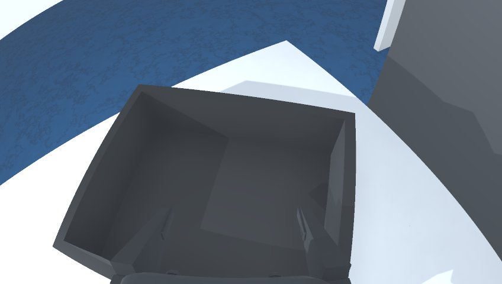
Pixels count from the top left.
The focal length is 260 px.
You're trying to reach the bin at (215, 183). Move left or right?
left
How far is the spot at pixel (55, 151) from the end effector fingertips (cm)? Digits only.
22.9
sideways offset the spot at pixel (293, 254) vs gripper
(Unit: cm) Digits only. Positive means right.
3.9
Determine if the spot at pixel (334, 161) is positioned left of the end effector. (Y/N)
N
Would a 4 centimeters advance of the TCP along its approach vector fall short of the bin at (215, 183)? (Y/N)
Y
Determine the axial distance between the fingertips and the spot at pixel (334, 161). (Unit: cm) Digits only.
5.8
